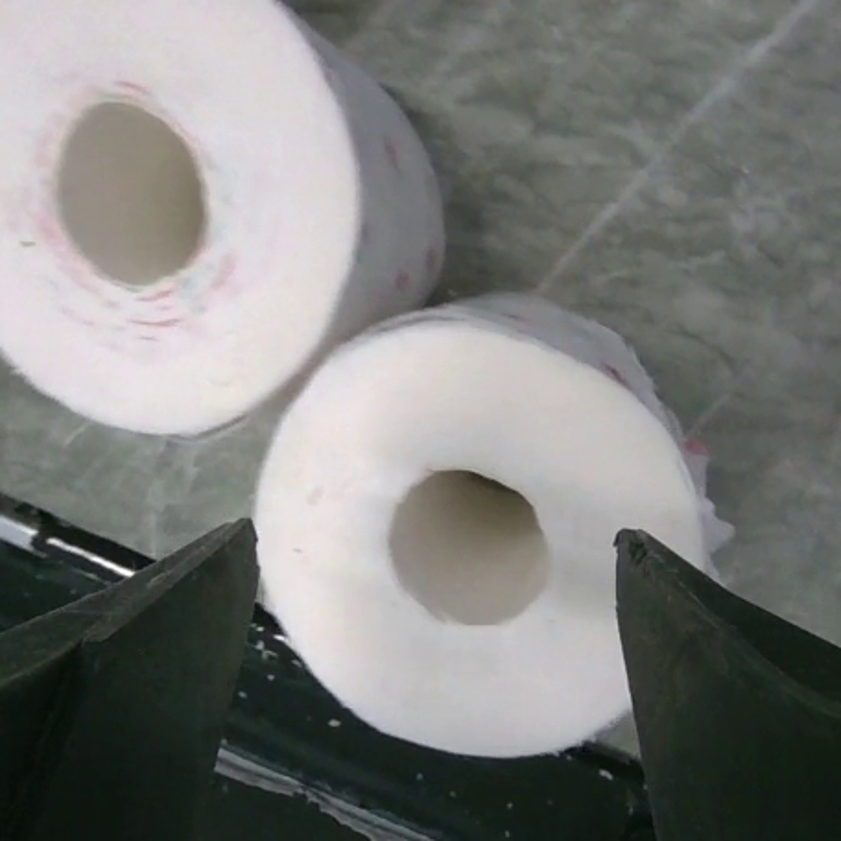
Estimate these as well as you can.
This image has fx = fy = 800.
(1) A cursor meant for the white paper roll at 482,447 was placed on the plain white roll at 183,201 by mistake. Which direction, as seen in this photo, corrects it: left or right?
[A] right [B] left
Solution: [A] right
(2) Ranking the objects by how close they appear to the image's bottom edge, closest first, does the white paper roll at 482,447 rank above the plain white roll at 183,201?
[A] no [B] yes
Solution: [B] yes
(3) If the camera photo were rotated 360 degrees, which side of the plain white roll at 183,201 would the white paper roll at 482,447 appear on: right or left?
[A] left [B] right
Solution: [B] right
